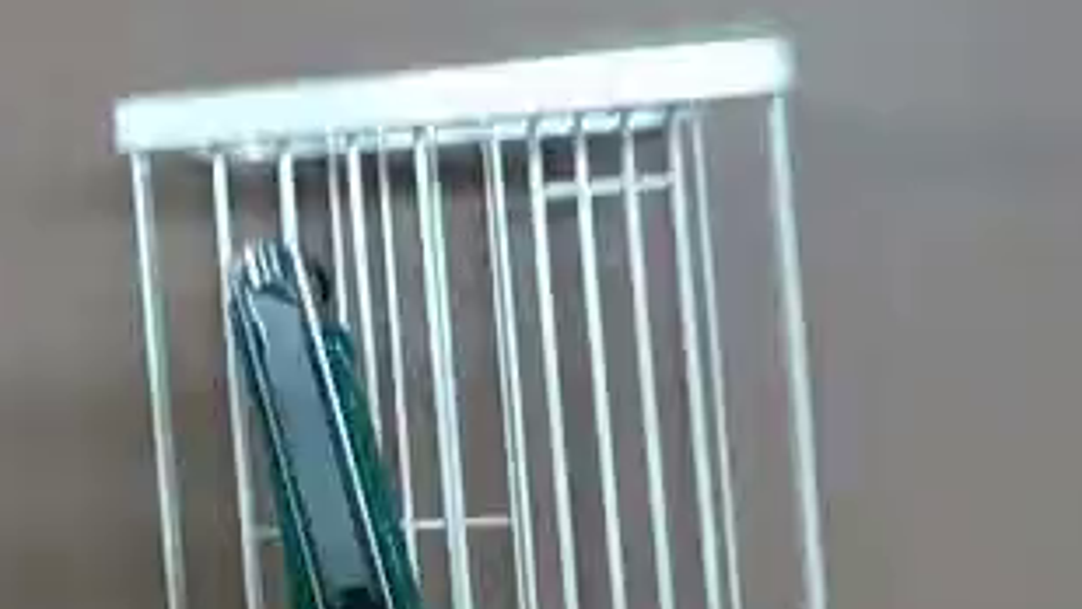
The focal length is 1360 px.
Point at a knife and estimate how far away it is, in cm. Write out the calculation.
Location: (337, 547)
Edge pixels: (285, 569), (405, 543)
Size in the image = √((405 - 285)² + (569 - 543)²) = 123 px
Physical size ≈ 3.9 cm
Depth = focal length × physical size / size in the image = 1360 × 3.9 / 123 = 43.1 cm
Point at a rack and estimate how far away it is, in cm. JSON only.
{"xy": [467, 106], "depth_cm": 34.8}
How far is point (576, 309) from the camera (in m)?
0.52
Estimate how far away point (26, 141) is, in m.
0.53
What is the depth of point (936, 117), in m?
0.52
